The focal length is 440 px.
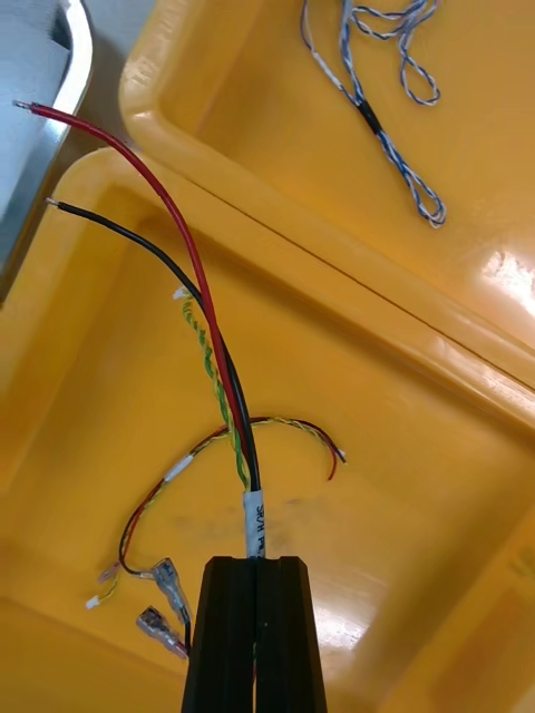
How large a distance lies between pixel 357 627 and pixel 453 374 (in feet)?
0.67

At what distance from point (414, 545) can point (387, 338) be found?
0.550 ft

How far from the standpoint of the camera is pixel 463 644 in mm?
280

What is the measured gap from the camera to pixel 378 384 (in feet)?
0.86

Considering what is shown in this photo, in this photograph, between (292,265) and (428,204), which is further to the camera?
(428,204)

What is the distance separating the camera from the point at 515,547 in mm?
280

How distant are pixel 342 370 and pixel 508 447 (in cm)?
11.8

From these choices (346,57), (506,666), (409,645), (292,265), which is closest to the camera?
(292,265)

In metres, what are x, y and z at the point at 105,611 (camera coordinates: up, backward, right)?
(-0.168, -0.288, -0.101)

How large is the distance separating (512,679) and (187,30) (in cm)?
35.7

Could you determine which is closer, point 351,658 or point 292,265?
point 292,265

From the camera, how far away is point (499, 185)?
0.783ft

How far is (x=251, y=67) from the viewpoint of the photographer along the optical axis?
22.4 centimetres

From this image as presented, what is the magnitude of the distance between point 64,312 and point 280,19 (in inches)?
7.17

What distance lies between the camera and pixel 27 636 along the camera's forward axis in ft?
0.91

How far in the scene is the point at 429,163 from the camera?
235 mm

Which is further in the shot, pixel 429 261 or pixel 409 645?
pixel 409 645

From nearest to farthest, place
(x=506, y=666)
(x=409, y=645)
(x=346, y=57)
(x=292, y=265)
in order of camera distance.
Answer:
(x=292, y=265), (x=346, y=57), (x=506, y=666), (x=409, y=645)

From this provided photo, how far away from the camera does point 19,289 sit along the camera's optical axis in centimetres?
18.1

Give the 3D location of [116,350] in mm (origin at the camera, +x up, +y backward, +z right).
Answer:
(3, -252, -81)

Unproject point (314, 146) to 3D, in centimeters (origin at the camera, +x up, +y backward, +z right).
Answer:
(11.2, -23.3, 3.0)

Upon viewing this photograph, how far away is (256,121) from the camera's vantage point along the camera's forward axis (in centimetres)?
23.0

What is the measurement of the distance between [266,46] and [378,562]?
309 mm
